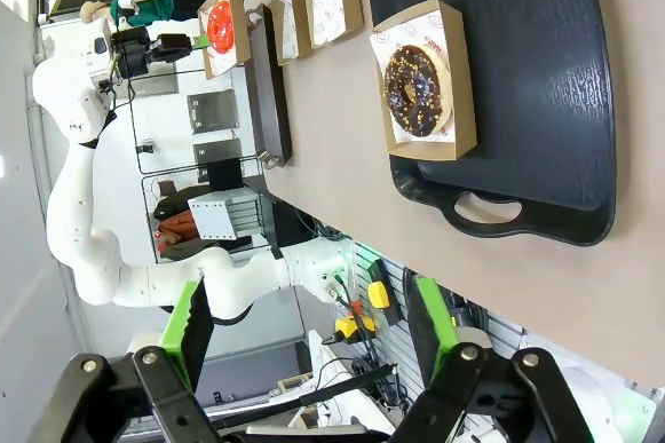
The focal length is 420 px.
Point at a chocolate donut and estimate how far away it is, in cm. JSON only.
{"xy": [411, 76], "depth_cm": 39.4}
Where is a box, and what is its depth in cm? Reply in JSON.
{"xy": [342, 10], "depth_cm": 56.6}
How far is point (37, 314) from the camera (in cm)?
280.6
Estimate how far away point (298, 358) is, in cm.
483.2
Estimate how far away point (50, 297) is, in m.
3.21
